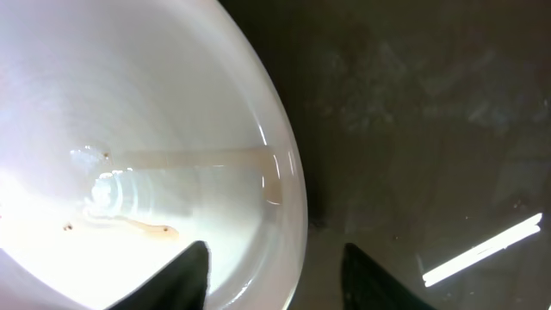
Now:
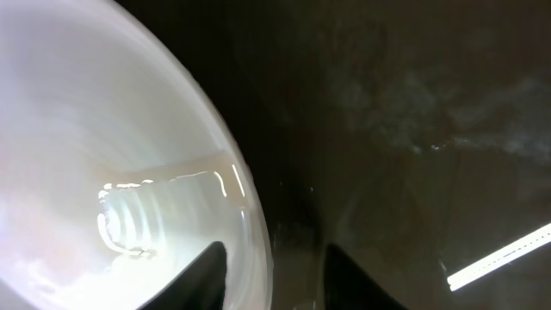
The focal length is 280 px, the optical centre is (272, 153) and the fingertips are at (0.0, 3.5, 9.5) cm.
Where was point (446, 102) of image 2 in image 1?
[417, 70]
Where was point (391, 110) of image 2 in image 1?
[366, 77]
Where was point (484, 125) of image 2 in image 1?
[449, 94]
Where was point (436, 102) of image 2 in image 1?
[406, 70]
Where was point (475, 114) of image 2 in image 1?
[442, 83]
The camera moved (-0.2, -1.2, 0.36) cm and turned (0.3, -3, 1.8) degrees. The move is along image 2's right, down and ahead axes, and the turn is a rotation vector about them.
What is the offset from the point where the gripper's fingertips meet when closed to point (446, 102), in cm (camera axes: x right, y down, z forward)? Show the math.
Match in image 1: (417, 70)
Lens distortion: small
Corrected for the turn = (417, 70) rotated by (-0.3, 3, -1.8) degrees = (433, 64)
Shift in y = 64 - 102 = -38 px
Pixels from centre = 64 - 153 = -89 px
Depth = (focal length · move down - pixels from centre · move ahead) / shift = (280 · (-1.2) - (-89) · 0.36) / (-38) = (-336 - (-32.04)) / (-38) = -303.96 / (-38) = 8.0 cm
Right of the camera = (x - centre x) · depth / focal length = (446 - 272) · 8.0 / 280 = 5.0 cm
Down from the camera = (y - centre y) · depth / focal length = (102 - 153) · 8.0 / 280 = -1.5 cm
Offset = (right, down, depth) - fingertips = (5.0, -1.5, 8.0) - (0.0, 3.5, 9.5) = (5.0, -5.0, -1.5) cm
Would the fingertips close on that exact spot? no
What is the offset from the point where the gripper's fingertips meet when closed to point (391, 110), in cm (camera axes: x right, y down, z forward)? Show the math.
Match in image 1: (366, 77)
Lens distortion: small
Corrected for the turn = (366, 77) rotated by (-0.3, 3, -1.8) degrees = (380, 74)
Shift in y = 74 - 110 = -36 px
Pixels from centre = 74 - 153 = -79 px
Depth = (focal length · move down - pixels from centre · move ahead) / shift = (280 · (-1.2) - (-79) · 0.36) / (-36) = (-336 - (-28.44)) / (-36) = -307.56 / (-36) = 8.5 cm
Right of the camera = (x - centre x) · depth / focal length = (391 - 272) · 8.5 / 280 = 3.6 cm
Down from the camera = (y - centre y) · depth / focal length = (110 - 153) · 8.5 / 280 = -1.3 cm
Offset = (right, down, depth) - fingertips = (3.6, -1.3, 8.5) - (0.0, 3.5, 9.5) = (3.6, -4.8, -1.0) cm
Would the fingertips close on that exact spot? no
